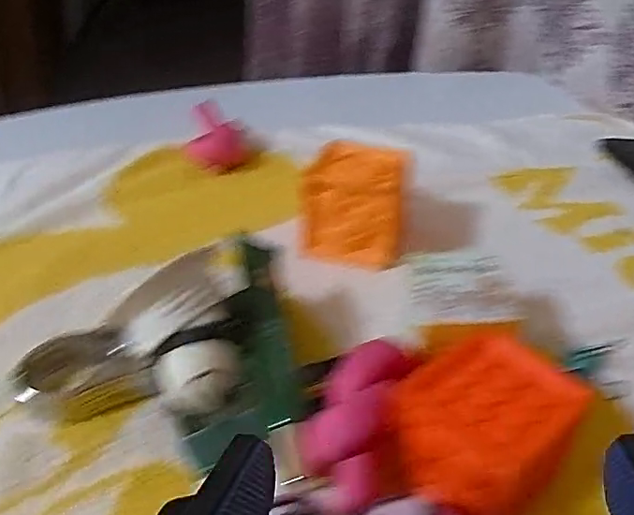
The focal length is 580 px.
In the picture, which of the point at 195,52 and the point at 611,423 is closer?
the point at 611,423

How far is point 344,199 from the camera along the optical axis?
321mm

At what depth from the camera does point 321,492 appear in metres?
0.211

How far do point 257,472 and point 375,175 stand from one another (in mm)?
238

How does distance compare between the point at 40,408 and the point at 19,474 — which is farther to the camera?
the point at 40,408

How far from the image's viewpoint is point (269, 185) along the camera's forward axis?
0.413m

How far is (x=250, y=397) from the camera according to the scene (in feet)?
0.750

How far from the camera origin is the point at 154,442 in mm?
233

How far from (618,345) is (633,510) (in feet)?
0.713

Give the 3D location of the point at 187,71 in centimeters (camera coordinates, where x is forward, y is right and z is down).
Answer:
(237.5, -58.4, -79.7)

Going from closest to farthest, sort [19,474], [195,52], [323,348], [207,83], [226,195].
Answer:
[19,474]
[323,348]
[226,195]
[207,83]
[195,52]

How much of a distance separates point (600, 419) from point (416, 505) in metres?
0.119

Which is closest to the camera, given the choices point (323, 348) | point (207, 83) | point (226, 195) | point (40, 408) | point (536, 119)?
point (40, 408)

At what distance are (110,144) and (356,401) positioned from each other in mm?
375

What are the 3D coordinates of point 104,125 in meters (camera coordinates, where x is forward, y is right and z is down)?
(0.519, -0.208, -0.125)

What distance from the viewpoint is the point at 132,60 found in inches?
99.77

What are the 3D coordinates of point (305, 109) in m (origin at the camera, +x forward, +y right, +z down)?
(0.541, -0.014, -0.142)

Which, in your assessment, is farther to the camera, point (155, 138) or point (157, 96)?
point (157, 96)

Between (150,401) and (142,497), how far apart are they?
51mm

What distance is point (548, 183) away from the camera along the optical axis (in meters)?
0.417

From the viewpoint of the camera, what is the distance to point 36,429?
23.6 centimetres

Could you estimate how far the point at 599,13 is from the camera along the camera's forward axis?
528mm

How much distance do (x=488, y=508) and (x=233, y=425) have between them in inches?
3.99
